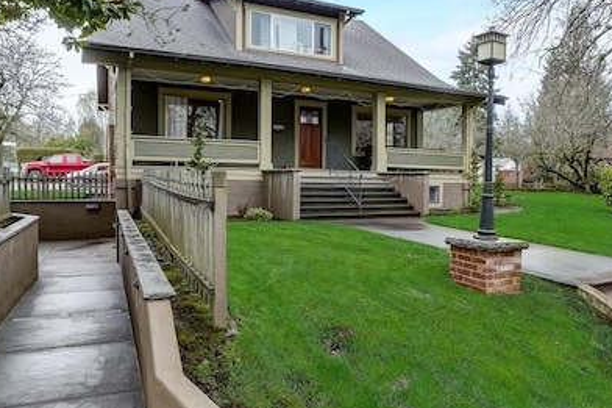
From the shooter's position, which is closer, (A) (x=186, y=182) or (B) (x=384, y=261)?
(A) (x=186, y=182)

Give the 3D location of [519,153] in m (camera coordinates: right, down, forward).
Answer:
(13.15, -3.05, 32.12)

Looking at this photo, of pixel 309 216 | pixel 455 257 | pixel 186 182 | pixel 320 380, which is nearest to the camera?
pixel 320 380

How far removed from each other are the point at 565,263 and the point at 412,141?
43.4ft

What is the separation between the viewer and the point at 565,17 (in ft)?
45.2

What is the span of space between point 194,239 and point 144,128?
1241 centimetres

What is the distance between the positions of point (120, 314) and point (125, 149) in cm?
798

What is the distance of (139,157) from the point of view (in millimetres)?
13160

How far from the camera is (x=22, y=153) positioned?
114 ft

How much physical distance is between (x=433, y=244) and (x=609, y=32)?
962 cm

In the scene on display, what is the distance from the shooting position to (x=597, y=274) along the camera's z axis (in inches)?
266

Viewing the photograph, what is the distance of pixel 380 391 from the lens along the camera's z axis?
362cm

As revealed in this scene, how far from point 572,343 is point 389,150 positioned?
1190 cm

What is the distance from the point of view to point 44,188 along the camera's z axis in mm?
13438

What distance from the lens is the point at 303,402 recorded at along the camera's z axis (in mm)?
3400

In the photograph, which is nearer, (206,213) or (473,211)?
(206,213)

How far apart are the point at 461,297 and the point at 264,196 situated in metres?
8.73

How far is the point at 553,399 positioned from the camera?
3919 mm

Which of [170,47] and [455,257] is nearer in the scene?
[455,257]

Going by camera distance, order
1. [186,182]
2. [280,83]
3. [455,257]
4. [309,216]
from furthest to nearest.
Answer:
[280,83] → [309,216] → [455,257] → [186,182]

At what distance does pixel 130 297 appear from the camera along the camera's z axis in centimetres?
568

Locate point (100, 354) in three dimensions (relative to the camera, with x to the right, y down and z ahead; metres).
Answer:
(-1.83, 1.35, 4.72)

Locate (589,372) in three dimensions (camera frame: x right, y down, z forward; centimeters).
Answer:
(250, 148, 443)
